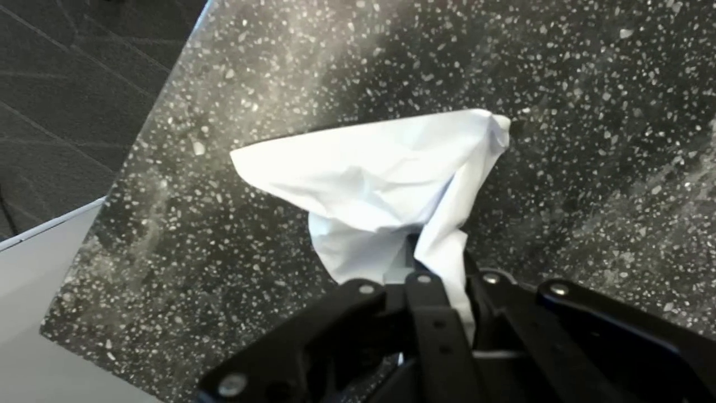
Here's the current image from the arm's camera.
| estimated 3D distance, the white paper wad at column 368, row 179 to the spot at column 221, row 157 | 64 mm |
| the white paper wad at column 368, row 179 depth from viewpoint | 160 mm |
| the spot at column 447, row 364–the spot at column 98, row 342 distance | 192 mm |
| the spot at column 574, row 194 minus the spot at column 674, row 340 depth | 74 mm |
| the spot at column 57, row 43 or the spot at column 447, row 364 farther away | The spot at column 57, row 43 |
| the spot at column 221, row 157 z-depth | 172 mm |
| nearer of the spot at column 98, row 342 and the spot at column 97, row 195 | The spot at column 98, row 342 |
